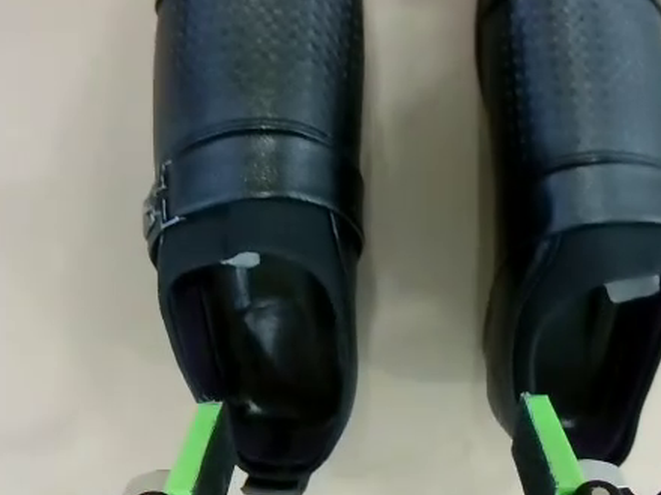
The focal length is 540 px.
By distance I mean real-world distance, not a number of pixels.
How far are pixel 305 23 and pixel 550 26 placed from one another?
8.7cm

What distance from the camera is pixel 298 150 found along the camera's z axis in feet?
0.543

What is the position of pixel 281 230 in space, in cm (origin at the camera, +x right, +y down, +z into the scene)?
(-1.4, -0.5, 16.0)

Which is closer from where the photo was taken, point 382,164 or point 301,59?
point 301,59

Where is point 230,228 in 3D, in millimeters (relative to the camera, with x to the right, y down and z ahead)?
(-30, -6, 162)

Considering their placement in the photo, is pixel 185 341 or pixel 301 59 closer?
pixel 301 59

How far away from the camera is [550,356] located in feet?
0.682

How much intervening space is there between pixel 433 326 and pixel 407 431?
7.3cm

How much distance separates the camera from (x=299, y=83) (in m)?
0.172

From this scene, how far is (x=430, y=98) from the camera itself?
0.769 feet

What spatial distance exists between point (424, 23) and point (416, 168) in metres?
0.067

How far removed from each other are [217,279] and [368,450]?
0.162 meters

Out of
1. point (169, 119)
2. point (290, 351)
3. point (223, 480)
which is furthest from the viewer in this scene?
point (290, 351)

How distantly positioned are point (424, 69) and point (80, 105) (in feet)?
0.533

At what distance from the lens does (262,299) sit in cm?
21.3

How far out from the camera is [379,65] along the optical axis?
23.0 cm

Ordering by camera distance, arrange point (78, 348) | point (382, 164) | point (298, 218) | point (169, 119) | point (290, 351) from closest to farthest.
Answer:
point (298, 218) < point (169, 119) < point (290, 351) < point (382, 164) < point (78, 348)

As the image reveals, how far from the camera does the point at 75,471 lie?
1.089ft

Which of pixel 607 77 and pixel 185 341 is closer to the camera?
pixel 607 77

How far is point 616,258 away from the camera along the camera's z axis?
0.524 feet

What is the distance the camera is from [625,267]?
160mm

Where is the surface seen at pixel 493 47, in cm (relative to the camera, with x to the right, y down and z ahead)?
(6.3, -7.9, 19.8)

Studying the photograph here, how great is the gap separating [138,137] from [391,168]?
0.392 feet
